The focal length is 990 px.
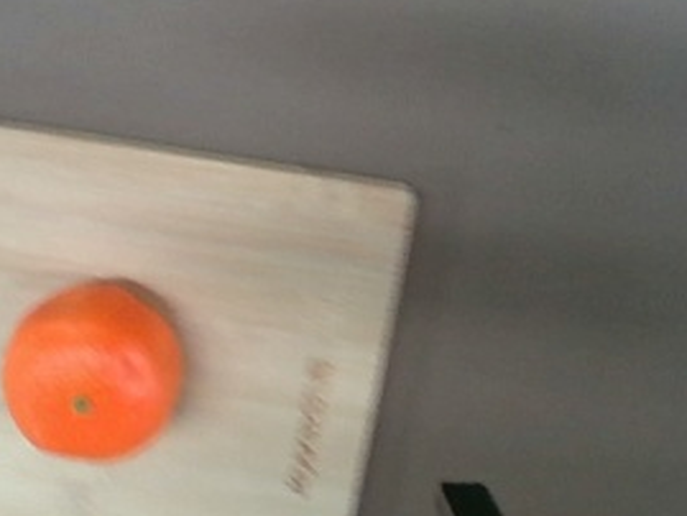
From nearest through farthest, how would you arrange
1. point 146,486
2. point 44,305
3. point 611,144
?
1. point 44,305
2. point 611,144
3. point 146,486

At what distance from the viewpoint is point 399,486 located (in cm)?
49.4

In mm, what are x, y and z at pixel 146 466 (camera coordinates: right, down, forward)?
(-94, 98, 472)

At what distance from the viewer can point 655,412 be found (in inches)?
19.13

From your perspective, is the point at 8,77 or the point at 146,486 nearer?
the point at 8,77

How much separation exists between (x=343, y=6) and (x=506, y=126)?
8.8 centimetres

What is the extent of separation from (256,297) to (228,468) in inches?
3.45

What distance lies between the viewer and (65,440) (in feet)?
1.322

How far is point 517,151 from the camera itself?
1.449ft

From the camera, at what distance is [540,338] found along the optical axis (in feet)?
1.546

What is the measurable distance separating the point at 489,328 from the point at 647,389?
0.078 metres

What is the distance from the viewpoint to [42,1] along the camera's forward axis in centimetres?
40.9

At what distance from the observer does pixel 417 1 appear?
1.371ft

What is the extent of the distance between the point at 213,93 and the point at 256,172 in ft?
0.130

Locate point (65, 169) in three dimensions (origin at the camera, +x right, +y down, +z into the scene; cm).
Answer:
(-12.2, -3.8, 42.1)

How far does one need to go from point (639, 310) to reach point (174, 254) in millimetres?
210

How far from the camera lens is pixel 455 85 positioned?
0.431 metres

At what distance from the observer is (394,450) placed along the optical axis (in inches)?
19.20

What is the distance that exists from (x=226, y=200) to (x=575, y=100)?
0.156m

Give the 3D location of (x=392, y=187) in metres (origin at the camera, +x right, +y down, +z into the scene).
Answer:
(0.020, -0.031, 0.432)

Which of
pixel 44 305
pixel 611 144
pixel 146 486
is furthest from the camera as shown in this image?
pixel 146 486

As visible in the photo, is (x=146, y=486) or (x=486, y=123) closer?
(x=486, y=123)
